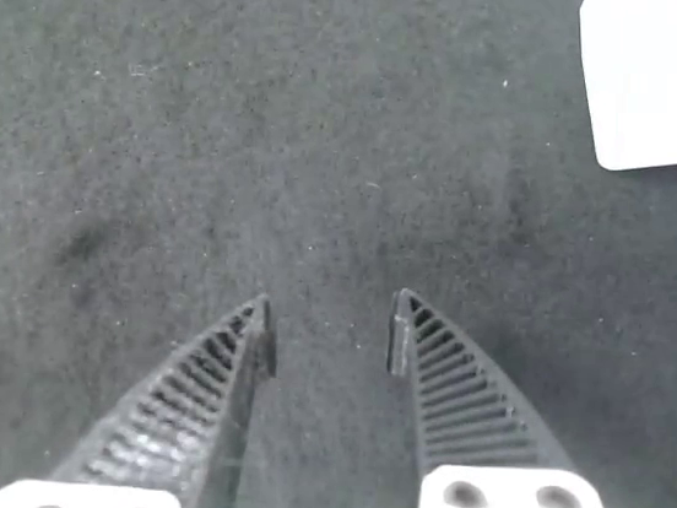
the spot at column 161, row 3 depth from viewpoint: 170 millimetres
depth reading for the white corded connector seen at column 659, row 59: 140 millimetres
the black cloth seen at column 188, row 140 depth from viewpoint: 164 millimetres
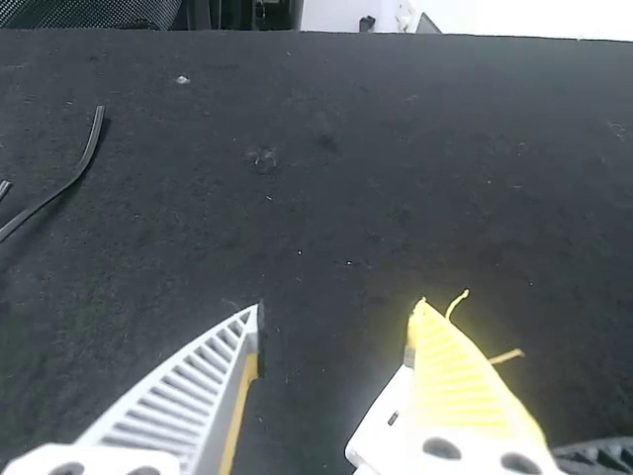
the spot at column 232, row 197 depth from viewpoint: 258 millimetres
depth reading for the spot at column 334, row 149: 294 millimetres
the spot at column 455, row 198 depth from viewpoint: 277 millimetres
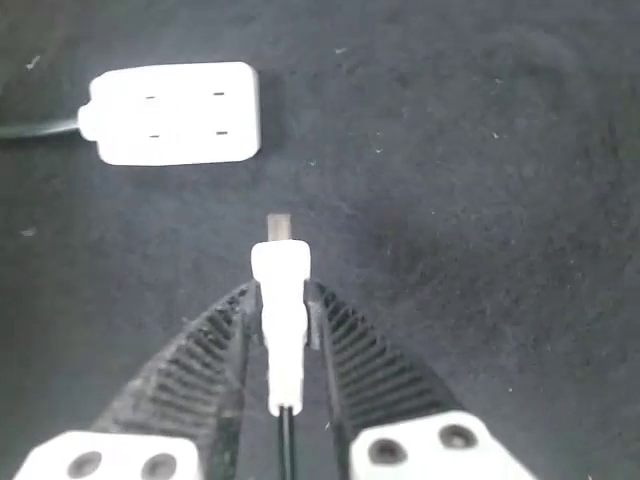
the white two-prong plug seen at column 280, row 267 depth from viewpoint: 126 millimetres
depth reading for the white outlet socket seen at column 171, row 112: 144 millimetres
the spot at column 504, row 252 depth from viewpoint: 177 millimetres
